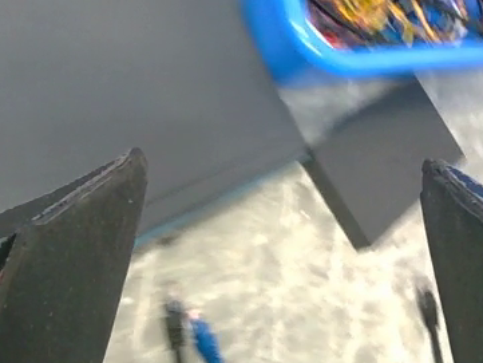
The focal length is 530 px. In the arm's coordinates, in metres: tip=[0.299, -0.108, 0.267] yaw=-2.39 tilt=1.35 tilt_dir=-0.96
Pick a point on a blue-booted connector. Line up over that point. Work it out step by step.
Blue-booted connector: at (205, 339)
Going straight down, the gripper lands at: (113, 258)
Offset right in the picture: about 0.076 m
Offset up in the picture: about -0.043 m
Picture right, in the arm's axes = (cos(yaw), sin(yaw)) = (cos(-2.39), sin(-2.39)) = (-0.731, -0.683)
Picture up, in the arm's axes = (-sin(yaw), cos(yaw)) = (0.683, -0.731)
Move = offset right * picture right + offset up * picture up = 0.076 * (-0.731, -0.683) + (-0.043) * (0.683, -0.731) = (-0.085, -0.020) m
Goal = tip + move = (0.299, -0.108) + (-0.085, -0.020) = (0.214, -0.128) m
Length of the move = sqrt((-0.085)^2 + (-0.020)^2) = 0.087 m
Lined up to begin with (within 0.02 m)? 0.087 >= 0.02, so no
